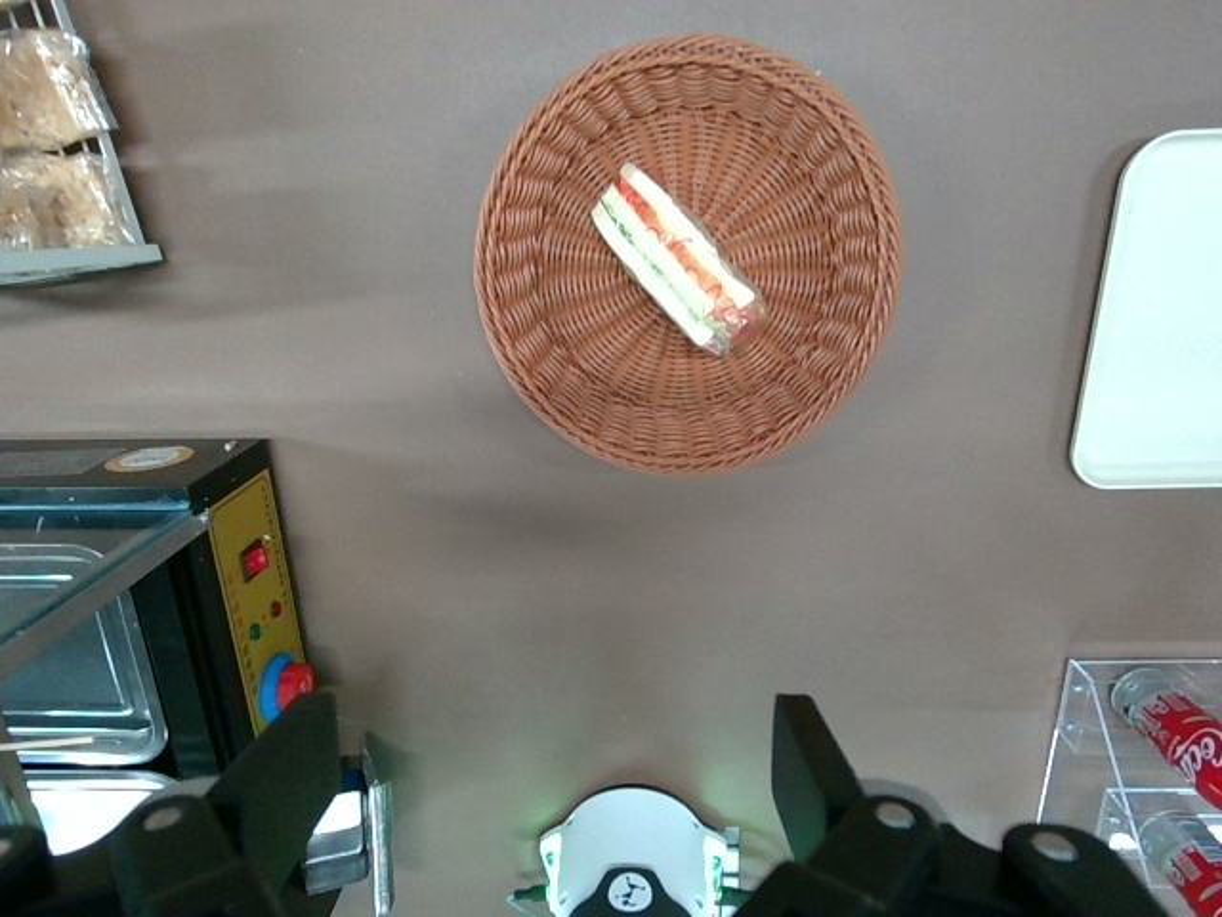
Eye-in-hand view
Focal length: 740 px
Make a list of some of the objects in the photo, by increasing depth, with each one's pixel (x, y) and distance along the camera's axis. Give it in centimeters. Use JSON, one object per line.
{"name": "wrapped sandwich", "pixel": [665, 249], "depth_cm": 47.7}
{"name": "packaged bread", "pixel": [50, 96], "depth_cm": 50.3}
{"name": "packaged bread", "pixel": [71, 197], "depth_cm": 52.5}
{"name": "brown wicker basket", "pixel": [787, 178], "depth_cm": 52.6}
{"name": "black toaster oven", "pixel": [149, 623], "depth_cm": 53.2}
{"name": "metal baking tray", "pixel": [96, 682], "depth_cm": 56.4}
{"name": "white tray", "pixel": [1150, 415], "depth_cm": 58.6}
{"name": "red soda bottle", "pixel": [1186, 736], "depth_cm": 59.2}
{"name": "clear acrylic rack", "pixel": [1102, 778], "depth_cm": 70.2}

